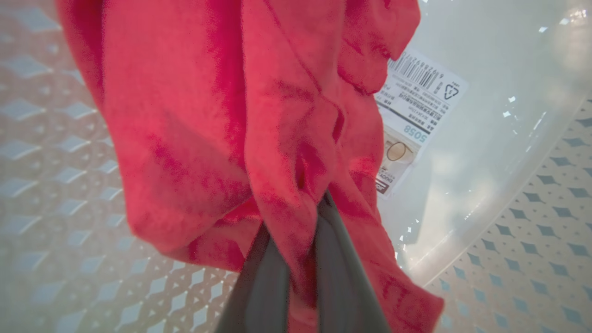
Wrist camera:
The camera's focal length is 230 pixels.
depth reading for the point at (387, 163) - 16.5 cm
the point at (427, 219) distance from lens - 17.1 cm
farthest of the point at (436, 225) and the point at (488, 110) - the point at (436, 225)
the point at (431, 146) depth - 16.0 cm
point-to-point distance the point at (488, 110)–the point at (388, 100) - 6.6 cm
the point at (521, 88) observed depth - 14.1 cm
